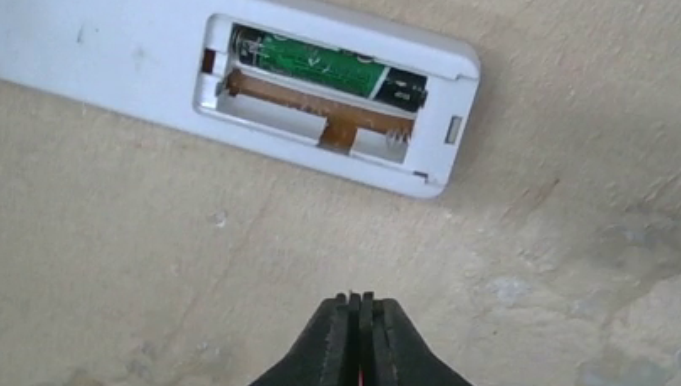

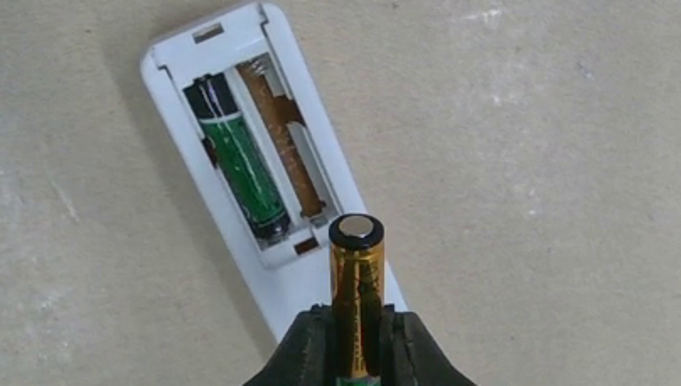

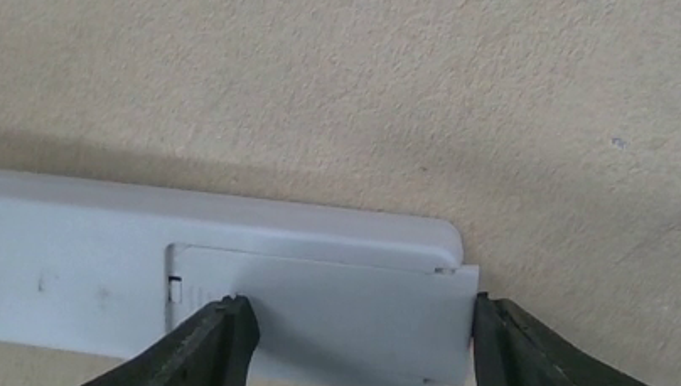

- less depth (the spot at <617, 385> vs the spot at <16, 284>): The spot at <617, 385>
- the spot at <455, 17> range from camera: 0.152 m
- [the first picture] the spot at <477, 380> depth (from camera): 0.210 m
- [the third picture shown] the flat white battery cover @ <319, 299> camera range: 0.151 m
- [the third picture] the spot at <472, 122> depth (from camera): 0.158 m
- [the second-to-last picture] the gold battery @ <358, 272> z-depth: 0.130 m
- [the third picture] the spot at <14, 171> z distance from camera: 0.179 m
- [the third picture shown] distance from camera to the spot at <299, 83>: 0.162 m
